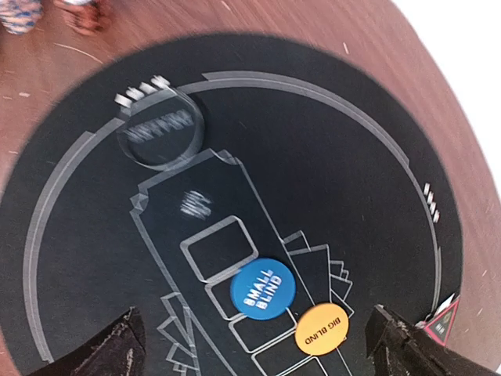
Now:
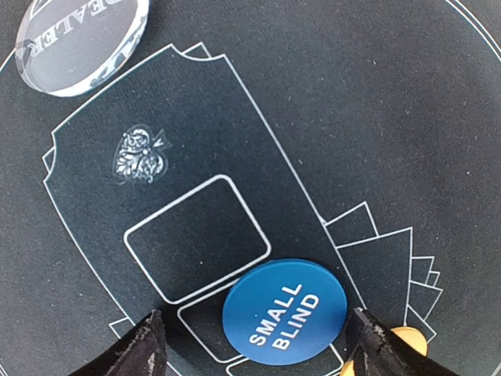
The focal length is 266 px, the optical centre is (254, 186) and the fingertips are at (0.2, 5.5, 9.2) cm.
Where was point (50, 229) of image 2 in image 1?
[131, 240]
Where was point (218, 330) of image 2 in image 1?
[227, 298]
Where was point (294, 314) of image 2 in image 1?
[269, 287]
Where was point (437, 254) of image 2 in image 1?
[345, 260]
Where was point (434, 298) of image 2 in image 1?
[348, 287]
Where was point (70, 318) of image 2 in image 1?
[137, 294]
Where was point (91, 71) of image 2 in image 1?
[171, 159]
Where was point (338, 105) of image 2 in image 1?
[290, 186]
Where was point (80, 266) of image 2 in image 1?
[148, 262]
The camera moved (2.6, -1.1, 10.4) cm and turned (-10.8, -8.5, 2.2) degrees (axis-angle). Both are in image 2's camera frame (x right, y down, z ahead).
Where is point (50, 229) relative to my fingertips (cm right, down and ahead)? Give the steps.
Match in image 1: (131, 240)
Lens distortion: too large to triangulate
Estimated depth ≈ 8.6 cm
Right of the camera ≈ -8.4 cm
Down from the camera ≈ 1.8 cm
Offset = (right, down, depth) − fingertips = (-8.4, 1.8, 8.6) − (0.2, 5.5, 9.2) = (-8.6, -3.7, -0.6) cm
Would closing now pinch that exact spot? no
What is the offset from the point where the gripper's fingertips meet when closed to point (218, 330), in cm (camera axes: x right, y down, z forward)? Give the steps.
Match in image 1: (227, 298)
Lens distortion: too large to triangulate
Estimated depth ≈ 9.4 cm
Right of the camera ≈ -1.4 cm
Down from the camera ≈ 5.7 cm
Offset = (right, down, depth) − fingertips = (-1.4, 5.7, 9.4) − (0.2, 5.5, 9.2) = (-1.6, 0.2, 0.2) cm
Would closing now pinch that exact spot? yes
